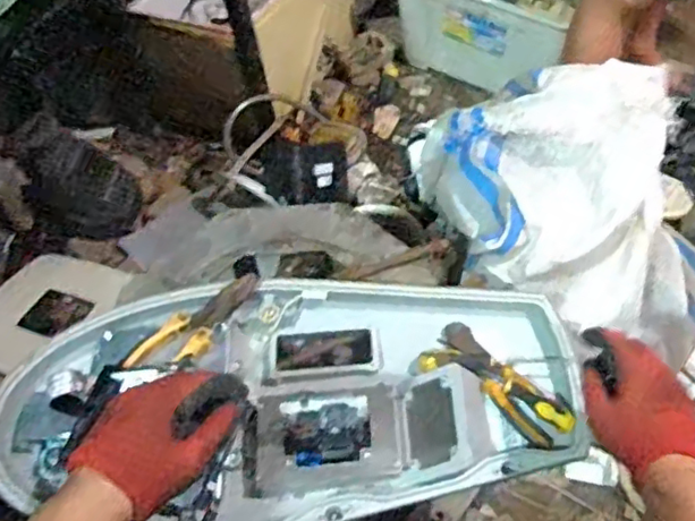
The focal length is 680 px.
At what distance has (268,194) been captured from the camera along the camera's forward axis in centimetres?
124.3

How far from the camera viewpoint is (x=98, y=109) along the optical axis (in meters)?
1.462

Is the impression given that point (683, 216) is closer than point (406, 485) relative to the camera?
No

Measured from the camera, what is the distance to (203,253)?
91.9 centimetres

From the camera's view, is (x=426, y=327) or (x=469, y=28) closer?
(x=426, y=327)

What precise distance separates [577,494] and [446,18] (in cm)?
98.1

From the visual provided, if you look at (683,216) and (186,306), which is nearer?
(186,306)

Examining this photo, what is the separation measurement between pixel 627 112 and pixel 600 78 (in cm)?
5.9

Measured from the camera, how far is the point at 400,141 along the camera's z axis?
1452mm

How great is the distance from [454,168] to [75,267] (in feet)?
2.404

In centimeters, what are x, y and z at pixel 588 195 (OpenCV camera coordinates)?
(30.0, -8.1, 81.0)

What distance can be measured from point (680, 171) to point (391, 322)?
32.92 inches

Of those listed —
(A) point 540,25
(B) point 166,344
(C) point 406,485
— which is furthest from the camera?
(A) point 540,25

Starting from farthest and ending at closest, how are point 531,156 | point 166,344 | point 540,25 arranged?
point 540,25, point 531,156, point 166,344

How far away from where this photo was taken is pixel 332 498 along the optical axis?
0.682m

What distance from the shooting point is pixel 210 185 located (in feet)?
4.581

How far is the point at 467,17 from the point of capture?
139.9cm

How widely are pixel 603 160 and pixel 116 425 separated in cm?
61.3

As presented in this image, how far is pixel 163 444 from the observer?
1.749 feet

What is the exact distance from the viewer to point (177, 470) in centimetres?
53.5

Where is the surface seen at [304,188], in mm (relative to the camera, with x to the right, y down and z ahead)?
(-71, -126, 1191)

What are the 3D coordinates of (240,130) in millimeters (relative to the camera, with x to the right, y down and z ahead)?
(-212, -267, 1421)

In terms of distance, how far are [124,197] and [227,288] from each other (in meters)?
0.673
